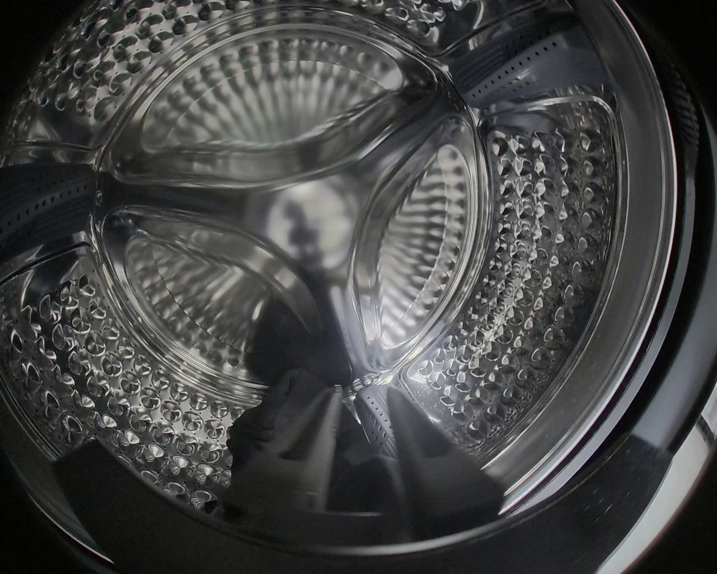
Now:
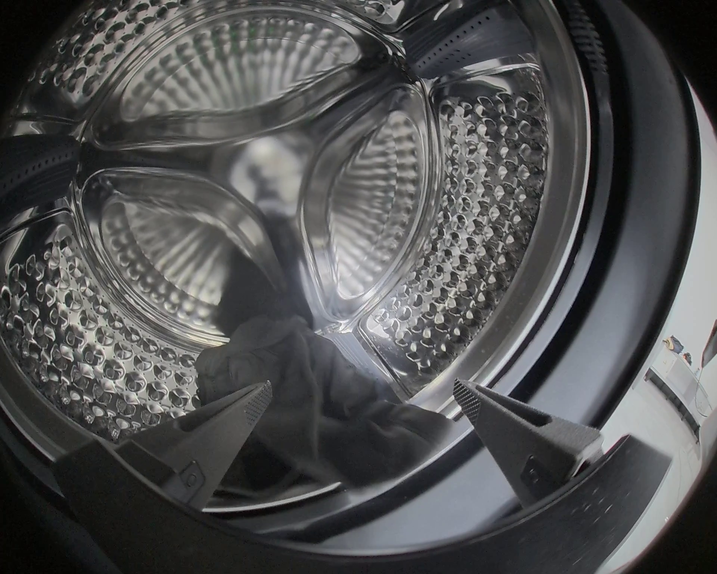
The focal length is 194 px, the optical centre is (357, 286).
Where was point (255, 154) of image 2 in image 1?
[296, 199]
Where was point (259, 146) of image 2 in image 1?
[299, 191]
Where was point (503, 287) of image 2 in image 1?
[564, 347]
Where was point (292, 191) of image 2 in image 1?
[338, 241]
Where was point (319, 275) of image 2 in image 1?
[362, 328]
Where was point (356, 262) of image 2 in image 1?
[401, 311]
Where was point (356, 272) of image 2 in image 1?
[399, 319]
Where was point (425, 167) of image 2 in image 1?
[474, 206]
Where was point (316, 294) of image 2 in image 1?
[359, 346]
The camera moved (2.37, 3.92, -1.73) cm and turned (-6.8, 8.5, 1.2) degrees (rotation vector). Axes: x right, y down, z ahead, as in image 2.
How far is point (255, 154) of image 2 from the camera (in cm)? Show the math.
Match in image 1: (296, 199)
Lens distortion: too large to triangulate
Depth by eye ~ 16.2 cm
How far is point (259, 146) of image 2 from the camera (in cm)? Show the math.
Match in image 1: (299, 191)
Lens distortion: too large to triangulate
Depth by eye ~ 15.8 cm
